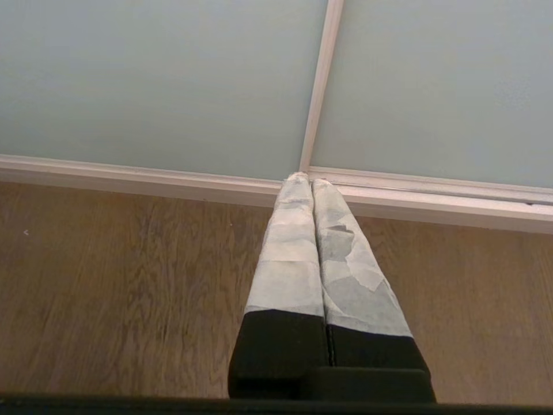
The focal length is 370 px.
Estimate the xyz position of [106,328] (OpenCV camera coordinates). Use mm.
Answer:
(-299, 212, 649)

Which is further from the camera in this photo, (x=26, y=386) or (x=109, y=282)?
(x=109, y=282)

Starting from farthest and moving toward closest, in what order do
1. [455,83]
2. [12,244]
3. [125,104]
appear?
[12,244]
[125,104]
[455,83]

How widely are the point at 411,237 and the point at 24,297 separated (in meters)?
0.737

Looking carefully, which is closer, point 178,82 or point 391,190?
point 178,82

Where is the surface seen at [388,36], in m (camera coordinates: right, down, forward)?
(0.122, -0.186, 0.405)

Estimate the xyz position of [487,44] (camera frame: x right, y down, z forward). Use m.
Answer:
(0.234, -0.180, 0.412)

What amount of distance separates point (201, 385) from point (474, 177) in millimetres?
577

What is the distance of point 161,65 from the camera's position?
47.9cm

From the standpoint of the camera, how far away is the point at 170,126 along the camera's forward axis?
588mm

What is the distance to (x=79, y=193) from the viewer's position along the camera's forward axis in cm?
75.9

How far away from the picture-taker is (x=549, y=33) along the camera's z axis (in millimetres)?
400

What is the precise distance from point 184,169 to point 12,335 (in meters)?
0.414

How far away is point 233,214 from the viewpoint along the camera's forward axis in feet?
2.469

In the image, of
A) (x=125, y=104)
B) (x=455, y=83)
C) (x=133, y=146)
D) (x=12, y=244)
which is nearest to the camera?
(x=455, y=83)

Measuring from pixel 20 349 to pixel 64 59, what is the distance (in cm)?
48.7

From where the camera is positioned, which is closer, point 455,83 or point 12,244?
point 455,83

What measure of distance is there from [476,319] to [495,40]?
0.500 meters

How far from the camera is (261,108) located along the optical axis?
0.537 m

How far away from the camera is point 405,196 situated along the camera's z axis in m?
0.696

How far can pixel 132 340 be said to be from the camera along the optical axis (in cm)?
64.3

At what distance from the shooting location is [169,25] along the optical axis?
429 millimetres

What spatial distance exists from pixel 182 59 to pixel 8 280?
0.534 metres
